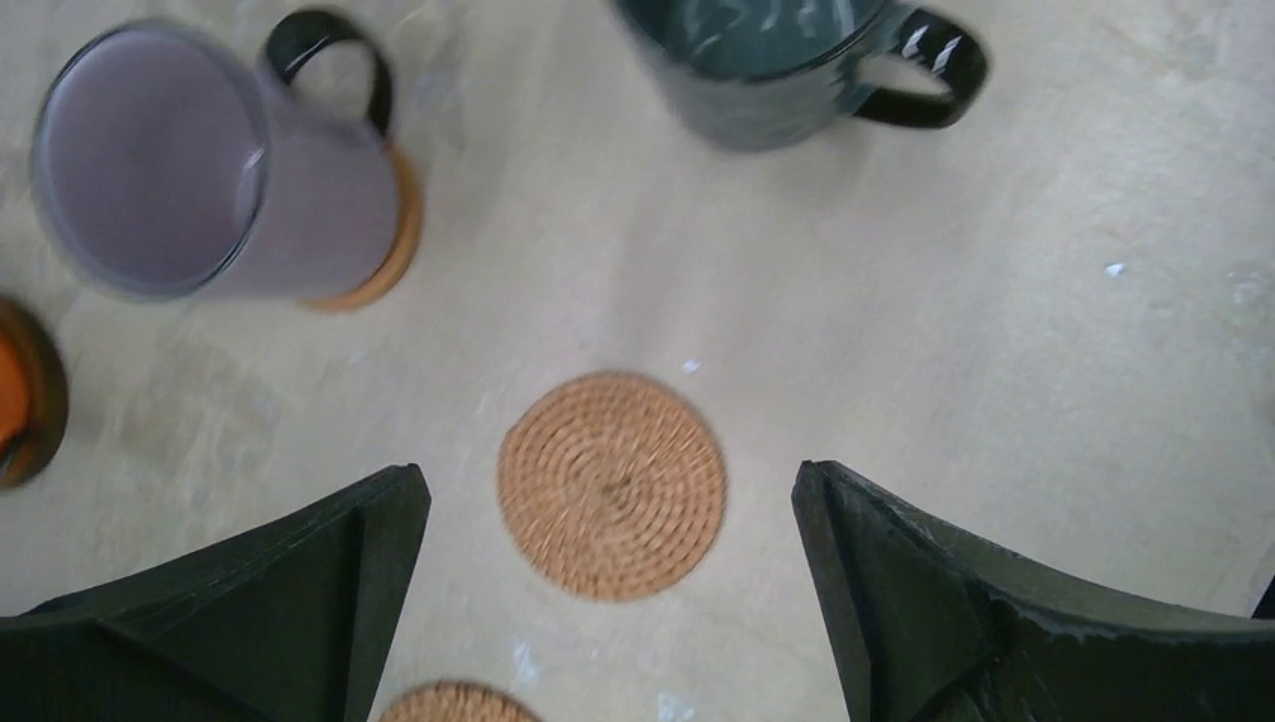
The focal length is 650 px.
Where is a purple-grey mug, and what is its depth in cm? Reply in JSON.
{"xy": [218, 188], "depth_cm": 26.5}
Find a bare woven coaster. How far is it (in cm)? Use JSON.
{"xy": [612, 467], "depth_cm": 27.5}
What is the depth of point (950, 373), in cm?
25.4
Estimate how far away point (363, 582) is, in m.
0.115
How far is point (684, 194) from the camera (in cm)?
26.9
